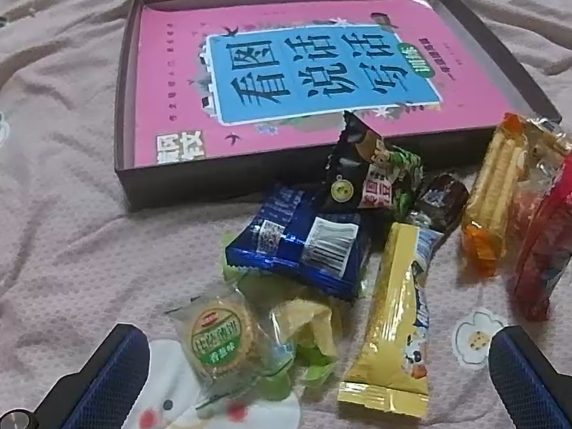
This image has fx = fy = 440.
Prompt: Reading the objects left to right like words in a sentence, does the blue foil packet at (290, 238) come before or after the yellow packet at (384, 378)?
Response: before

Prompt: Suppose the picture is mirrored left-to-right. Is the yellow packet at (384, 378) then to the right or left of the blue foil packet at (290, 238)?
Response: left

Prompt: Which of the blue foil packet at (290, 238) or the yellow packet at (384, 378) has the larger y coordinate if y increases downward in the image?
Response: the yellow packet

